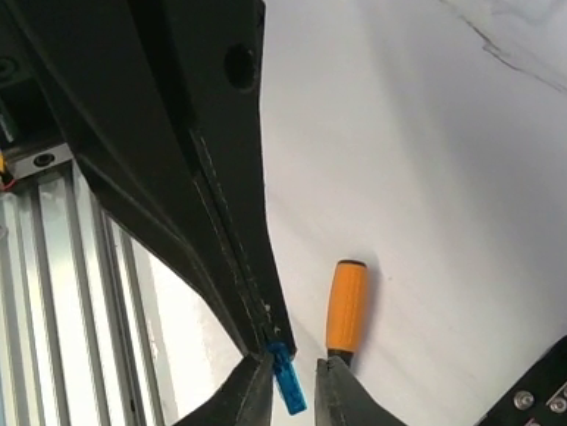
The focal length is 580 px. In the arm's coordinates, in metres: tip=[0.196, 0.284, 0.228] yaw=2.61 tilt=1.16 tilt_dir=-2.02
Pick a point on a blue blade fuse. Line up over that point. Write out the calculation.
Blue blade fuse: pixel (285, 373)
Going straight down, the gripper lands at: (362, 420)
Offset right in the picture ≈ 0.000 m
Offset up in the picture ≈ -0.001 m
Picture right, in the arm's axes = (cos(yaw), sin(yaw)) = (cos(2.61), sin(2.61)) = (-0.862, 0.507)
Picture up, in the arm's axes = (-sin(yaw), cos(yaw)) = (-0.507, -0.862)
Move = offset right × picture right + offset up × picture up = 0.000 × (-0.862, 0.507) + (-0.001) × (-0.507, -0.862) = (0.001, 0.001) m
Target = tip + move = (0.196, 0.284) + (0.001, 0.001) = (0.197, 0.285) m
Distance to move = √(0.001² + 0.001²) = 0.001 m
Already lined up (within 0.02 m)? 0.001 < 0.02, so yes
